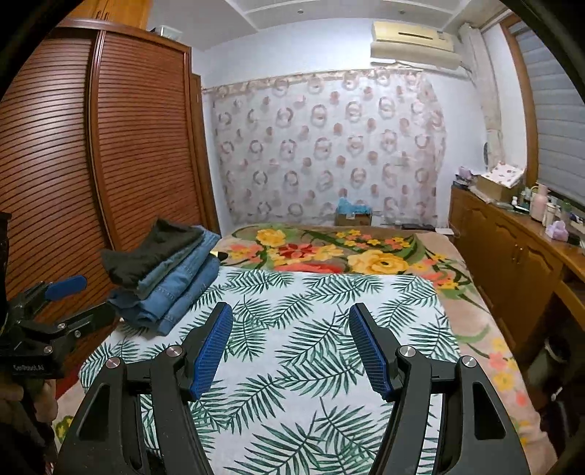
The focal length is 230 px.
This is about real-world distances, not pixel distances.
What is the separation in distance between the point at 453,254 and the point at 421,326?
99.5 cm

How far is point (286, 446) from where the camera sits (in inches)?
8.54

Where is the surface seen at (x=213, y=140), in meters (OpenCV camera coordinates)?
(-0.804, -1.168, 2.152)

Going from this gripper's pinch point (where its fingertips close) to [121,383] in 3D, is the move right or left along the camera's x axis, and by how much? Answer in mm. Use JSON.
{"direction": "left", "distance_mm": 63}

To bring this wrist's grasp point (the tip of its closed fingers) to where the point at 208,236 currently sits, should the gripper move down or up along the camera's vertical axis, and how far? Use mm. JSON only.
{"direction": "up", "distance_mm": 74}

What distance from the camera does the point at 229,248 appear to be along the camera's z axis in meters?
1.322

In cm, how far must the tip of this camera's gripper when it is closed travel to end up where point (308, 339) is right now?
29.3

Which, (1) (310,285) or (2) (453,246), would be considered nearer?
(1) (310,285)

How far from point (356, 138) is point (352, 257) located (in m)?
1.260

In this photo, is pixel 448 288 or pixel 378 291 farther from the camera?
pixel 448 288

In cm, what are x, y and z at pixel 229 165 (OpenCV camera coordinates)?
(-62.4, -89.5, 223.9)

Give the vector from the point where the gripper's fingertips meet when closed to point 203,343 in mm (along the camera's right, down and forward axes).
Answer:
(-38, 3, -40)

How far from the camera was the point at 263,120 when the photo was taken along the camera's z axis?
1.949m

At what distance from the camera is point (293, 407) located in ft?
0.894

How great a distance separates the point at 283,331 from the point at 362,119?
198.2cm

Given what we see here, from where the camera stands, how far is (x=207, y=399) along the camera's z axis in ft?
0.937

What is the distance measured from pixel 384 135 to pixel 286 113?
35.91 inches

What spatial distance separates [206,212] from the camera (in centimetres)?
145.2

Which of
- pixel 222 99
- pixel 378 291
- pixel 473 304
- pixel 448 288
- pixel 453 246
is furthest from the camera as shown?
pixel 222 99

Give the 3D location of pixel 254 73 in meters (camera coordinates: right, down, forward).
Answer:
(-0.343, -1.750, 1.748)

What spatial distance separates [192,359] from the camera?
3.08 inches

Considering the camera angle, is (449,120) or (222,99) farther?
(222,99)

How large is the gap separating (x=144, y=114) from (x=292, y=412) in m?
1.287

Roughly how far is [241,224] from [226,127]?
1.083 meters

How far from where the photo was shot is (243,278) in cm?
59.1

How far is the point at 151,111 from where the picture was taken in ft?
2.821

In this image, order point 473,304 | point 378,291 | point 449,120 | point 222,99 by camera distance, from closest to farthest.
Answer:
point 378,291
point 473,304
point 449,120
point 222,99
